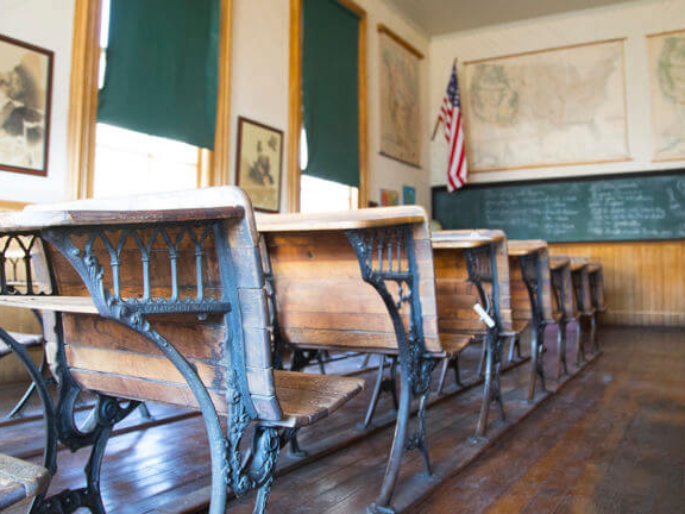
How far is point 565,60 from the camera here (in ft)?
25.2

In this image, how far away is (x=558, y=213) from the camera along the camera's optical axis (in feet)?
24.8

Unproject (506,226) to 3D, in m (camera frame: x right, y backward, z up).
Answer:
(2.34, -7.87, 0.43)

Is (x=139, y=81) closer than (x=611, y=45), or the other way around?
(x=139, y=81)

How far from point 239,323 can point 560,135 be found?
7655mm

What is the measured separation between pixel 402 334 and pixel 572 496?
709 mm

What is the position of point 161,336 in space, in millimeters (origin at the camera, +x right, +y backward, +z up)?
(-287, -853, -125)

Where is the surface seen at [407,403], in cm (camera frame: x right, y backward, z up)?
(18, -155, -42)

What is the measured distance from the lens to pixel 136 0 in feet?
12.9

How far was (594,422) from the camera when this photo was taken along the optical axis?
2.46 metres

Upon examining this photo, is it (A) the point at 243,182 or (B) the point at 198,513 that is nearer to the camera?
(B) the point at 198,513

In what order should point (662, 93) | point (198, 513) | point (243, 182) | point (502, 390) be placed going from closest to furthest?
1. point (198, 513)
2. point (502, 390)
3. point (243, 182)
4. point (662, 93)

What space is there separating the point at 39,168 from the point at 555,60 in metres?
6.94

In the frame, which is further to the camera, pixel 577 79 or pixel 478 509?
pixel 577 79

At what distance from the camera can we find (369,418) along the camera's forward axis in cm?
227

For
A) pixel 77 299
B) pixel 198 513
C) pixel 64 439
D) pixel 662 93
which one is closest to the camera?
pixel 77 299

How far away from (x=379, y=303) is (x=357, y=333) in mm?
126

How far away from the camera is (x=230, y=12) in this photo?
474 centimetres

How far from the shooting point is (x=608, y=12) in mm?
7517

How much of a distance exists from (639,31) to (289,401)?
8.16m

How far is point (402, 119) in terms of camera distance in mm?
7564

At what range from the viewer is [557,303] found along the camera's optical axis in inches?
140

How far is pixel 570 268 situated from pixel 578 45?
5366 millimetres
